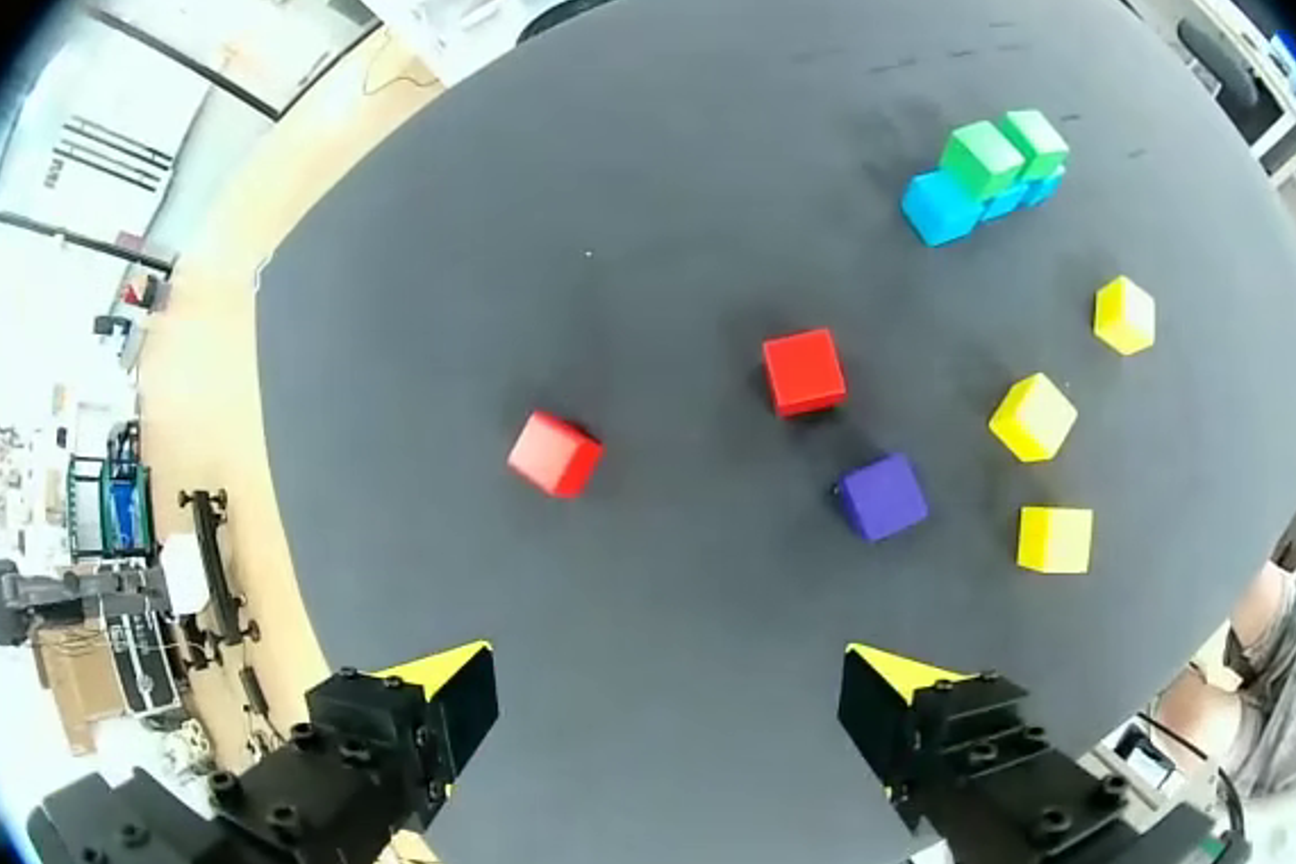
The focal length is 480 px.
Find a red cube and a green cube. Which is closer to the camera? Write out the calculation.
Red cube: at (555, 455), depth ≈ 21.9 cm
Green cube: at (978, 158), depth ≈ 15.1 cm
Compare the depths: 15.1 < 21.9
Answer: green cube
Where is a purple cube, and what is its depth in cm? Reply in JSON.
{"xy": [883, 501], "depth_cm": 18.6}
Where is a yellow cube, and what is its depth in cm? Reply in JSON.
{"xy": [1056, 535], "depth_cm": 16.5}
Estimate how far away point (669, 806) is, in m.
0.23
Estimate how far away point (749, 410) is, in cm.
23.0
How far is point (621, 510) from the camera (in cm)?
24.1
